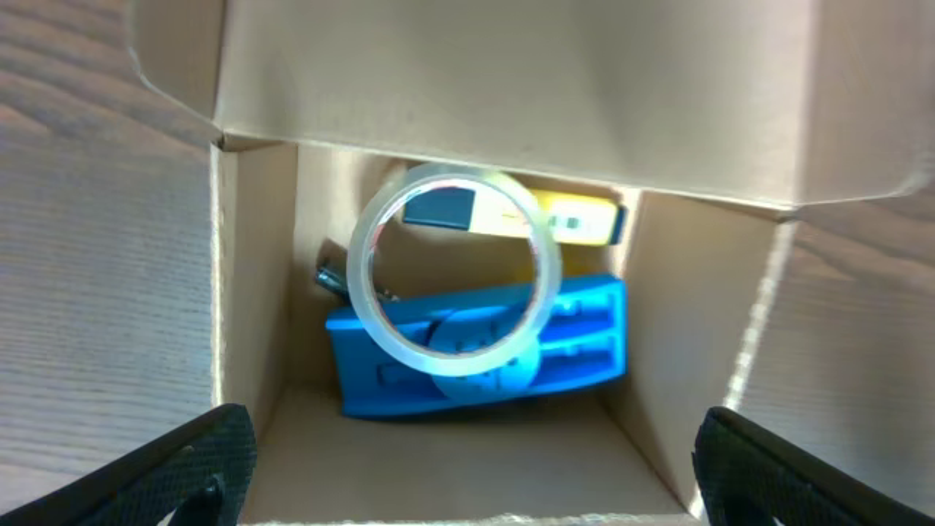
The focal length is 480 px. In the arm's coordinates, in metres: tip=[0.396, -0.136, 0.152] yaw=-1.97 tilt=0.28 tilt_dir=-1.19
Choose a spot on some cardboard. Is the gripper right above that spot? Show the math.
Cardboard: at (640, 103)
Going straight down, the gripper lands at: (408, 248)
Offset right in the picture ≈ 0.065 m
Offset up in the picture ≈ 0.068 m
Picture right, in the arm's axes = (cos(yaw), sin(yaw)) = (cos(-1.97), sin(-1.97)) = (-0.389, -0.921)
Picture up, in the arm's axes = (-sin(yaw), cos(yaw)) = (0.921, -0.389)
Move = offset right × picture right + offset up × picture up = 0.065 × (-0.389, -0.921) + 0.068 × (0.921, -0.389) = (0.037, -0.086) m
Goal = tip + move = (0.396, -0.136) + (0.037, -0.086) = (0.433, -0.222) m
Distance to move = √(0.037² + (-0.086)²) = 0.094 m
Lined up (within 0.02 m)? 0.094 ≥ 0.02, so no
